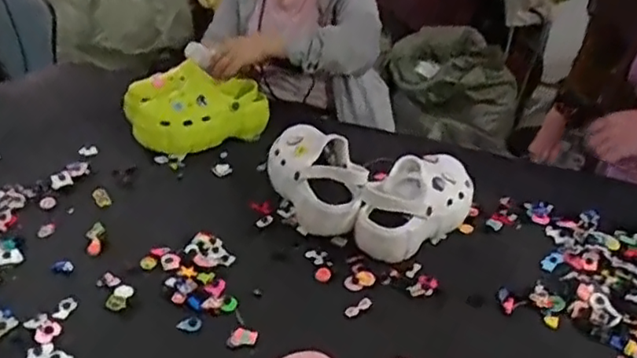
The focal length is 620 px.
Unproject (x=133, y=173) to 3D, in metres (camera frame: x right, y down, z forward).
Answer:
(-0.315, -0.010, 1.051)

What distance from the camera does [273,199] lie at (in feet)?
3.292

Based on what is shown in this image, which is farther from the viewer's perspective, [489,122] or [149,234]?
[489,122]

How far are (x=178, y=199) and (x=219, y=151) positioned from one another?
0.164 metres

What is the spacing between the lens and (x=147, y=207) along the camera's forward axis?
98.3 centimetres

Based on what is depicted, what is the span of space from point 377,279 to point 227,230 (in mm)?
240

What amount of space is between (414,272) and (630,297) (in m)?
0.301

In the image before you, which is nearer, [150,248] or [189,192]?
[150,248]

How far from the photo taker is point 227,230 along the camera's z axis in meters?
0.935

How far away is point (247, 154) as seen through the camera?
1.123m

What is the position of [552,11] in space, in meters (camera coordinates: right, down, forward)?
(1.029, -0.739, 2.717)

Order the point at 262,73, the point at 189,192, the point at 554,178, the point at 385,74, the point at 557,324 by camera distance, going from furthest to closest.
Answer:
the point at 385,74 > the point at 262,73 > the point at 554,178 > the point at 189,192 > the point at 557,324

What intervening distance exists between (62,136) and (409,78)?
4.793 ft

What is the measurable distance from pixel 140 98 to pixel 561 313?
2.651ft

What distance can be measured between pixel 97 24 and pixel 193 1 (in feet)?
1.747

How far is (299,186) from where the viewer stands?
93.8cm

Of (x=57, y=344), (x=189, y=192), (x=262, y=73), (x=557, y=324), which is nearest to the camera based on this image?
(x=57, y=344)

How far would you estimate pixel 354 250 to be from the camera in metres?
0.922

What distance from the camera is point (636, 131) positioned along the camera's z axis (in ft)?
3.328

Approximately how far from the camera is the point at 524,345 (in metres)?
0.798

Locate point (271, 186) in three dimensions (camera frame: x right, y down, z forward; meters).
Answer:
(-0.077, 0.012, 1.018)

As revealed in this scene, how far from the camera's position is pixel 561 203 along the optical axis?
130.6 cm

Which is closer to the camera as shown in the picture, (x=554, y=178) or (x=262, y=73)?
(x=554, y=178)
